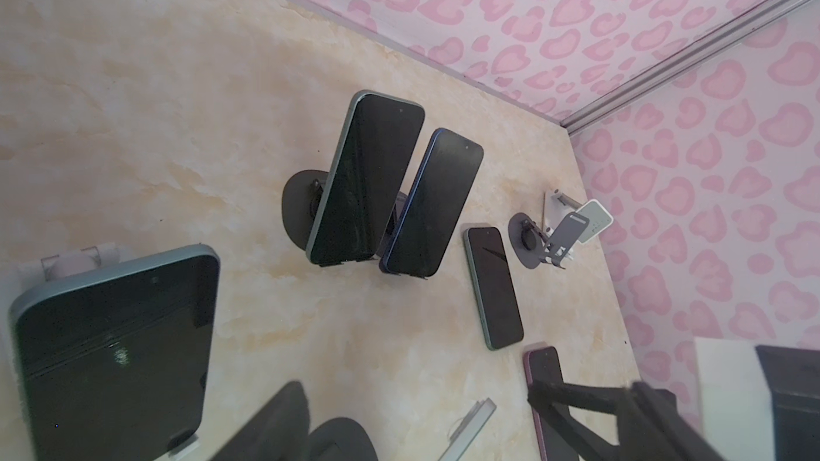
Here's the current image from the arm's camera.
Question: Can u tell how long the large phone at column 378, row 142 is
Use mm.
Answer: 145mm.

